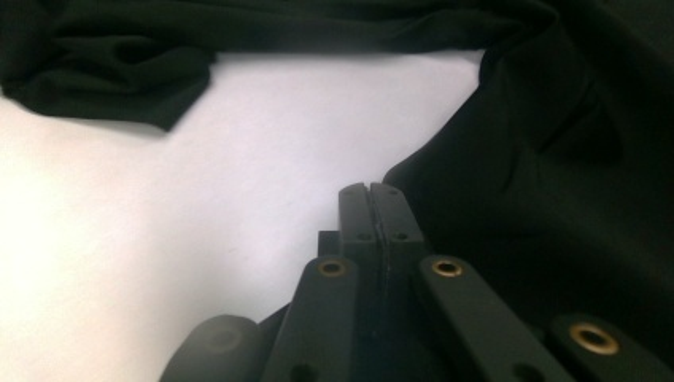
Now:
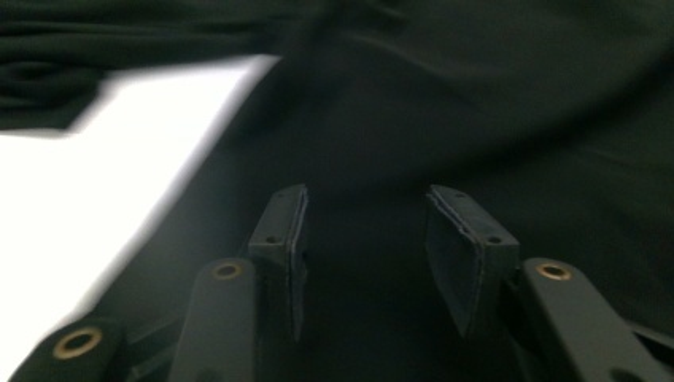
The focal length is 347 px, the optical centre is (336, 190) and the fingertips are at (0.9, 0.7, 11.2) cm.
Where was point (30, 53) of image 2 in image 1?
[126, 23]
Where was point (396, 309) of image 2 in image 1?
out of view
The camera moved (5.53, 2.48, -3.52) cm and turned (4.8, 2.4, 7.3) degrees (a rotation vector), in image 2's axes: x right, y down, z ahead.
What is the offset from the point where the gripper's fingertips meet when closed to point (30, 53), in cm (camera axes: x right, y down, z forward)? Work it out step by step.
Match in image 1: (126, 23)
Lens distortion: small
Corrected for the turn = (126, 23) rotated by (-4.8, -2.4, -7.3) degrees = (95, 82)
Parallax in x = 95 - 30 = 65 px
Pixels from centre = 95 - 336 = -241 px
Depth = (focal length * move right - pixels from centre * move ahead) / parallax = (347 * 5.53 - (-241) * (-3.52)) / 65 = (1918.91 - 848.32) / 65 = 1070.59 / 65 = 16.5 cm
Right of the camera: about -14.7 cm
Down from the camera: about -6.6 cm
Offset = (right, down, depth) - fingertips = (-14.7, -6.6, 16.5) - (0.9, 0.7, 11.2) = (-15.6, -7.3, 5.3) cm
Is that point where the fingertips would close? no
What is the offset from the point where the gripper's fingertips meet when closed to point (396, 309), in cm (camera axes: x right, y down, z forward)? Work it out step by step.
Match in image 1: out of view, so can't triangulate
Depth: about 10.8 cm
Right of the camera = (x - centre x) * depth / focal length = (396 - 336) * 10.8 / 347 = 1.9 cm
Down from the camera = (y - centre y) * depth / focal length = (309 - 190) * 10.8 / 347 = 3.7 cm
Offset = (right, down, depth) - fingertips = (1.9, 3.7, 10.8) - (0.9, 0.7, 11.2) = (1.0, 3.0, -0.4) cm
Is that point where the fingertips would close? no
